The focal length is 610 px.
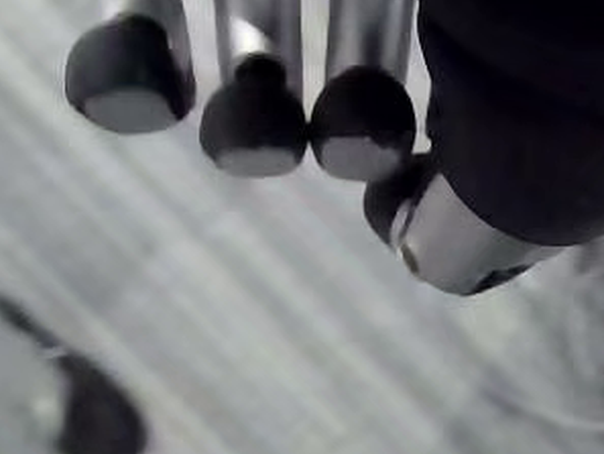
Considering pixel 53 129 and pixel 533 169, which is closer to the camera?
pixel 533 169

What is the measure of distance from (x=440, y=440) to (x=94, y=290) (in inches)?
16.42

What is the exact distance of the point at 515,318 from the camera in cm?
78.0

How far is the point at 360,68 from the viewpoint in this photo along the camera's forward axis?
0.127 meters

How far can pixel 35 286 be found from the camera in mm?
579

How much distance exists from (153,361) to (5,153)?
240mm

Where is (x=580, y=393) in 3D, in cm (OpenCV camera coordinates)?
(36.7, 21.8, 80.0)

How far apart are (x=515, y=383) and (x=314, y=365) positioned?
0.899ft

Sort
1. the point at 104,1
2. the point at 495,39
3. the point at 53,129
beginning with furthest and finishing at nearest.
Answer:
the point at 53,129 → the point at 104,1 → the point at 495,39

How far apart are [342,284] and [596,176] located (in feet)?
2.042

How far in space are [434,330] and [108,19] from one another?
2.167 feet

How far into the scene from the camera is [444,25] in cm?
7.5

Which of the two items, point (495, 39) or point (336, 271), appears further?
point (336, 271)

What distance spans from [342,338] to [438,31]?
24.62 inches

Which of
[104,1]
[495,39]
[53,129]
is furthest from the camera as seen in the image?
[53,129]

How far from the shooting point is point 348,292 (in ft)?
2.289

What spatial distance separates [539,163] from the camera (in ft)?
0.266

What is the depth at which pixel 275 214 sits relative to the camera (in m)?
0.679

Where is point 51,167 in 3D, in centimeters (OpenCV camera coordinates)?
(-23.9, -5.7, 60.0)

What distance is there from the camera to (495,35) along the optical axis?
0.218ft

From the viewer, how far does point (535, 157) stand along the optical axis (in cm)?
8.1

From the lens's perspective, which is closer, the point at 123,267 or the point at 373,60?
the point at 373,60

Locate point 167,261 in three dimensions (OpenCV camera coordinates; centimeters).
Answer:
(-13.4, 3.4, 62.7)
